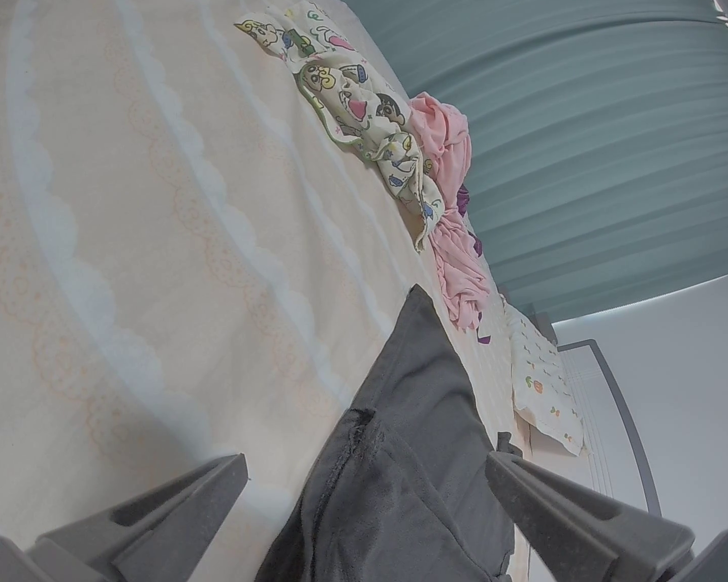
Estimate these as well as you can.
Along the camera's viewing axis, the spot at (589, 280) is 133.3 centimeters out.
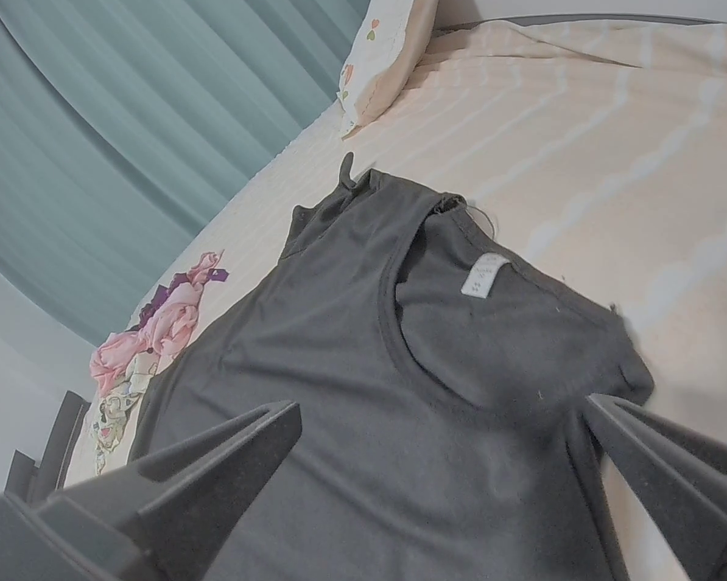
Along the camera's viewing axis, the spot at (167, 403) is 43.4 centimeters out.
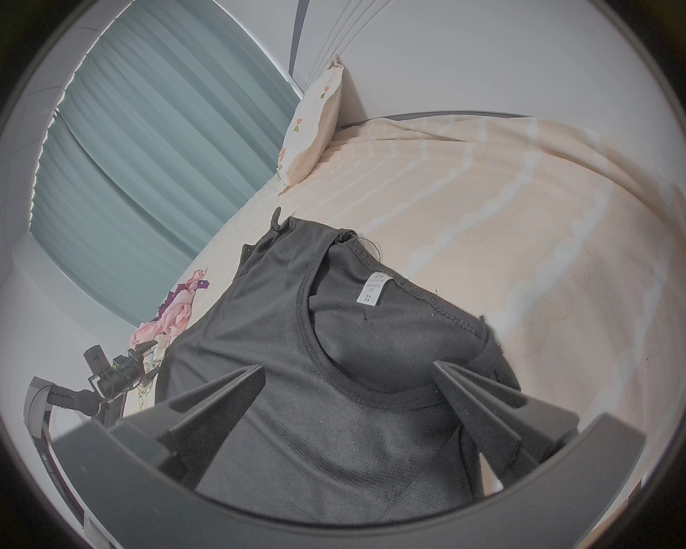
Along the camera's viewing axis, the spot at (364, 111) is 45.7 centimeters out.
